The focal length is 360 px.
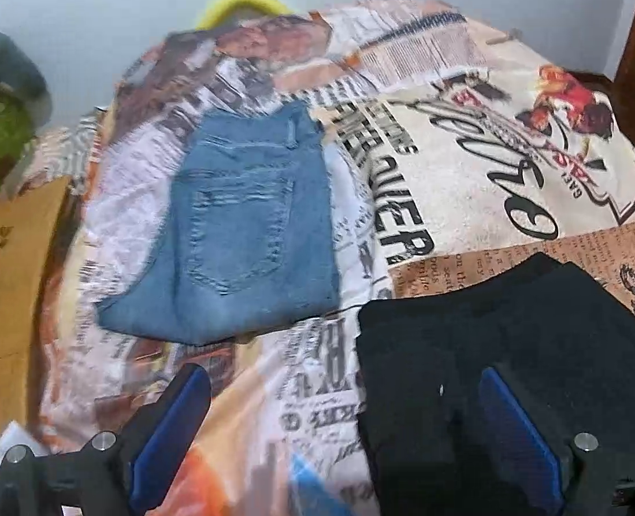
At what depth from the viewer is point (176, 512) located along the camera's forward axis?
204 millimetres

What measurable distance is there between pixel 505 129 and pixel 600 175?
140 mm

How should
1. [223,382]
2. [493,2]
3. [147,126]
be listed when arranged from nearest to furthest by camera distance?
1. [223,382]
2. [147,126]
3. [493,2]

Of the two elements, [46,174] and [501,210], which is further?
[46,174]

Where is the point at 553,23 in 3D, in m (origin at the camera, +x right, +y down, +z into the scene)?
(1.201, -1.263, 1.253)

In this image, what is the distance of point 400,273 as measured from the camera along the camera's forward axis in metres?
0.267

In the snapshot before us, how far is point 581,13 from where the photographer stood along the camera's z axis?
117.9 cm

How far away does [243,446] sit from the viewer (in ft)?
0.761

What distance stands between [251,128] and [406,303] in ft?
1.060

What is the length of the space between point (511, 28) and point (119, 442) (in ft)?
6.454

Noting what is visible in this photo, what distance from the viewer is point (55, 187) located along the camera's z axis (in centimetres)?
51.8

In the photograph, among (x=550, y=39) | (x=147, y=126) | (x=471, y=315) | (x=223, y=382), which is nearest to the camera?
(x=471, y=315)

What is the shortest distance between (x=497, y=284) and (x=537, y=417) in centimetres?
17.7

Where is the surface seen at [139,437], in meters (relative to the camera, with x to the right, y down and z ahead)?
(-0.044, 0.043, 0.070)

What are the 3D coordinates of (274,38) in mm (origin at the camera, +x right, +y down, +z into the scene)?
(-83, -385, 536)

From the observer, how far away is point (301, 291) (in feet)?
0.934

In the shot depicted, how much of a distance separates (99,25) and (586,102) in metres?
1.495

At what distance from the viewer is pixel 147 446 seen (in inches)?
2.65

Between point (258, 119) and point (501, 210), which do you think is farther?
point (258, 119)

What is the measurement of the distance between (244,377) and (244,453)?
2.45 inches

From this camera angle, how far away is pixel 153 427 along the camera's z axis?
75mm

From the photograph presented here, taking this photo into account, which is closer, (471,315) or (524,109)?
(471,315)

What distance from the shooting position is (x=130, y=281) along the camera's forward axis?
13.90 inches
